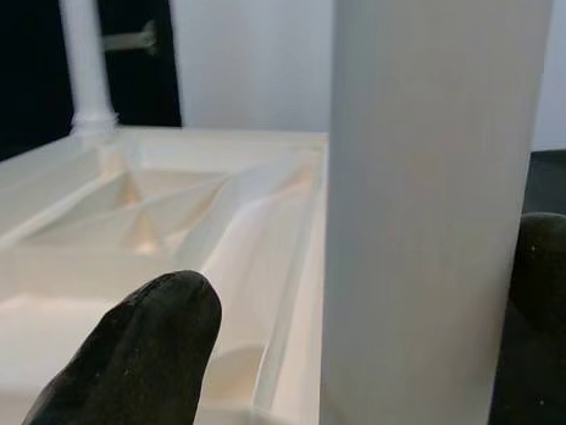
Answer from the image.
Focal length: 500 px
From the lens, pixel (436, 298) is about 3 inches away.
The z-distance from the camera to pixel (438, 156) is 3 inches.
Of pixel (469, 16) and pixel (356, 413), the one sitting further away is pixel (356, 413).
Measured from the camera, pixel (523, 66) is 3 inches away.
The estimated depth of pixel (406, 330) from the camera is 3 inches.
